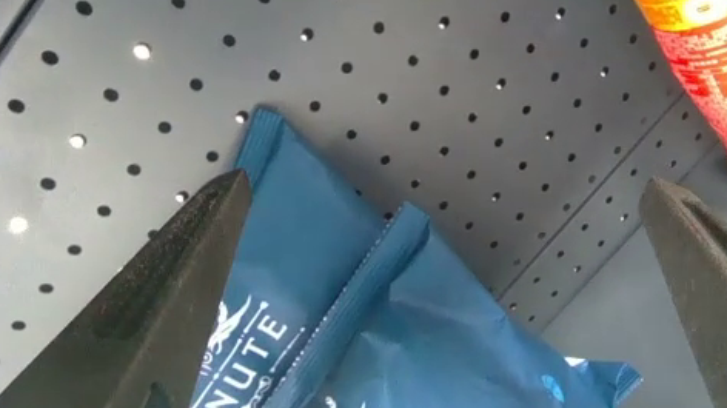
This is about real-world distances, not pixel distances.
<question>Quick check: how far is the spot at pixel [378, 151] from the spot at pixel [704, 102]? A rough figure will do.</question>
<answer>0.17 m</answer>
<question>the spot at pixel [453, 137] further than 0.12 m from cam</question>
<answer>yes</answer>
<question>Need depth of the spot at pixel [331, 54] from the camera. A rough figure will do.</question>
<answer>0.26 m</answer>
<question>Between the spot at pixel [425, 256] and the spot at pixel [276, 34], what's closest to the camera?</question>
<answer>the spot at pixel [425, 256]</answer>
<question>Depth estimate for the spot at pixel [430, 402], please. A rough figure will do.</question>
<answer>0.19 m</answer>
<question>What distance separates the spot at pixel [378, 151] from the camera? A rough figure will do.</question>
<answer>0.28 m</answer>
